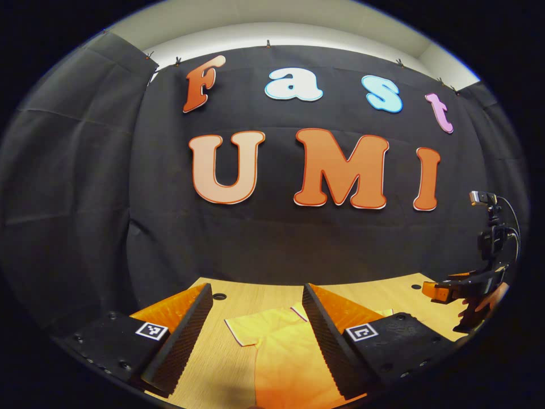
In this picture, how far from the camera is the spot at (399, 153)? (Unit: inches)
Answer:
23.8
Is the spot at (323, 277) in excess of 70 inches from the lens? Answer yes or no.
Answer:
No.
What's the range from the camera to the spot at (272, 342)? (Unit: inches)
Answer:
13.7
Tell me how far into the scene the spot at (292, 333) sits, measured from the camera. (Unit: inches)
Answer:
14.9
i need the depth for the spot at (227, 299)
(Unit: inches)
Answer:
22.3
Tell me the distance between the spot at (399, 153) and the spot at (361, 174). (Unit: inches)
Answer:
9.1
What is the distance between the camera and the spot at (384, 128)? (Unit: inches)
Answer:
23.5
